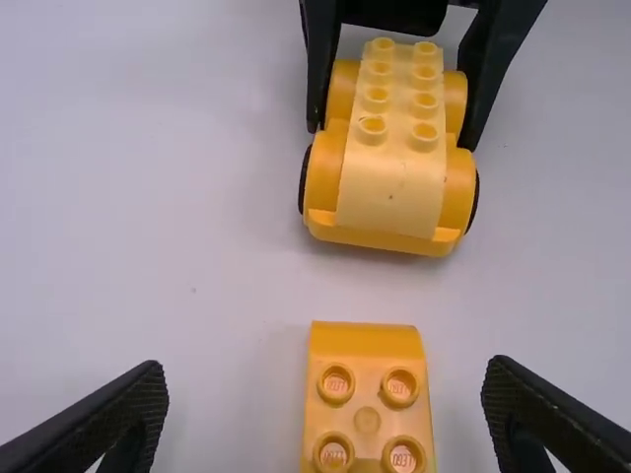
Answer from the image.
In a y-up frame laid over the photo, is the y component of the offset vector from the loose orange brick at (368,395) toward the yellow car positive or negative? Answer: positive
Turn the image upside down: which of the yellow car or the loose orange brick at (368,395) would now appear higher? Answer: the loose orange brick
